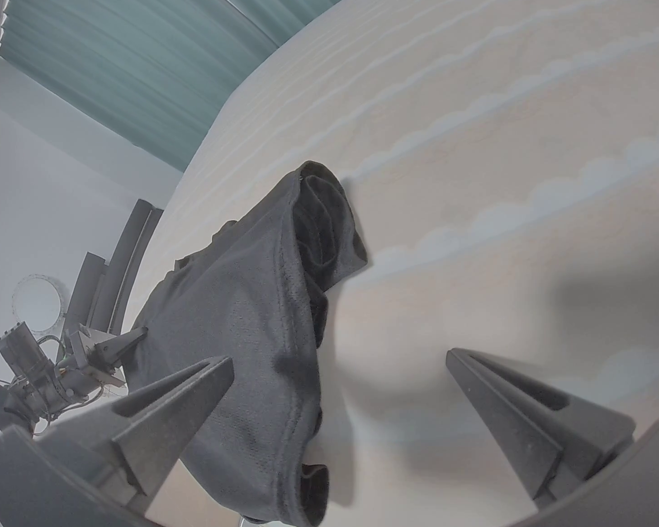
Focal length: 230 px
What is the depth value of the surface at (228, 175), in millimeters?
350 millimeters
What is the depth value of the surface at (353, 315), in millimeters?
119 millimeters
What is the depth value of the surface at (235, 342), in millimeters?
144 millimeters
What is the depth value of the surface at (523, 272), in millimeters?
75 millimeters
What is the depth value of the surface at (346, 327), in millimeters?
119 millimeters
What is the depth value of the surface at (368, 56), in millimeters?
218 millimeters
